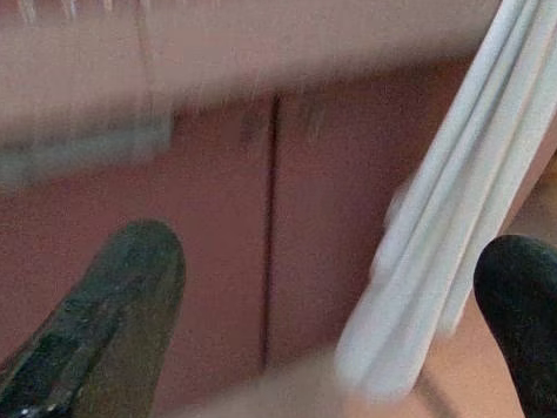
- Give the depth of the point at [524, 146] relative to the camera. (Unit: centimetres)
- Roughly 41.1 centimetres
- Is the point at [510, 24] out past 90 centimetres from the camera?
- Nope
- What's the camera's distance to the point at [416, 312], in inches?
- Roughly 21.8 inches
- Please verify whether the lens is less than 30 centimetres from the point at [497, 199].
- Nope
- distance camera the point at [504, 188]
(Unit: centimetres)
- Roughly 44.3 centimetres
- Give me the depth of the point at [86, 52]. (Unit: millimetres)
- Roughly 265 millimetres
